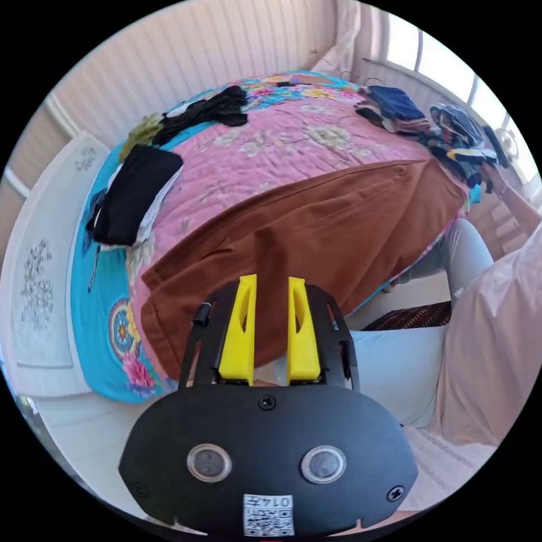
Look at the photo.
Please tell me the depth of point (164, 203) as seen from the camera. 46.5 centimeters
Is the distance from the camera to point (376, 317) smaller than the distance from the camera to point (130, 233)? Write 1 for yes and 0 for no. 0
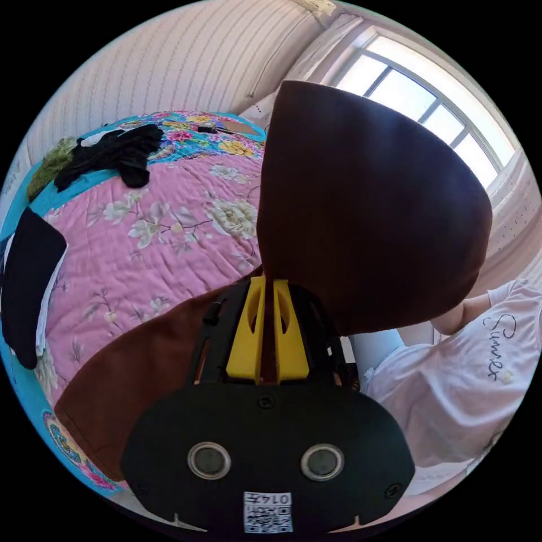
Please tell me the depth of point (210, 240) as seen from the camera. 46.0 centimeters
Is the distance from the camera to point (158, 300) smaller than the distance from the camera to point (211, 164)? Write 1 for yes and 0 for no. 1
